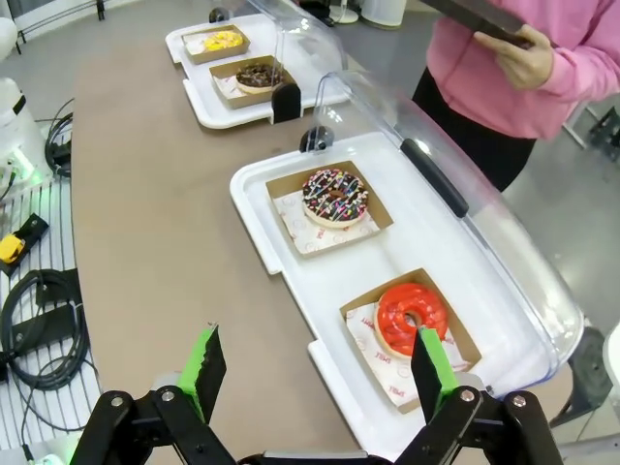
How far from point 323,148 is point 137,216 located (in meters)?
0.302

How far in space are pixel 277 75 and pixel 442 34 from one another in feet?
1.234

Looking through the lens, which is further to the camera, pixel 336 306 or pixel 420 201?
pixel 420 201

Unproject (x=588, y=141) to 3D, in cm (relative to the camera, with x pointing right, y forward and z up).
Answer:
(246.3, 231.8, 88.0)

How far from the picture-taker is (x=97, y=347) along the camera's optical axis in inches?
14.69

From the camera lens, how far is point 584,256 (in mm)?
1669

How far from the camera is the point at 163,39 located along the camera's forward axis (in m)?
0.771

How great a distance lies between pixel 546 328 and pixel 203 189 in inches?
18.98

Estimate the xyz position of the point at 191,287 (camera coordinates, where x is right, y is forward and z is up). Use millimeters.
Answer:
(-154, 432, -60)

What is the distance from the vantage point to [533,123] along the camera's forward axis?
62.2 cm

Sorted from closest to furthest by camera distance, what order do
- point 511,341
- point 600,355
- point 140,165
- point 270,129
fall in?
point 511,341 → point 140,165 → point 270,129 → point 600,355

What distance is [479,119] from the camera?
2.306ft

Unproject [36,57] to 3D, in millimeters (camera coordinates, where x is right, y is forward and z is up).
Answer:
(-2540, 2179, 1697)

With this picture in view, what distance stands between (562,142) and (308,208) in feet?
9.013

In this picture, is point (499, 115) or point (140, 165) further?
point (499, 115)

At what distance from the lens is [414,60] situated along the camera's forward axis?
248.0cm

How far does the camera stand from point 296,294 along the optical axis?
16.47 inches

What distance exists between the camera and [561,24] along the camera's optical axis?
41.0cm

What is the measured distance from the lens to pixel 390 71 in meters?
2.339

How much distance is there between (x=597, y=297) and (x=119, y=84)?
237.2 cm

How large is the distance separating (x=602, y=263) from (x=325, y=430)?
2237 millimetres

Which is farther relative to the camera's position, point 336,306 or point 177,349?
point 336,306

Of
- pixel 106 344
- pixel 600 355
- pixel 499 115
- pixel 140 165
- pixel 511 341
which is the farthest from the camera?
pixel 600 355
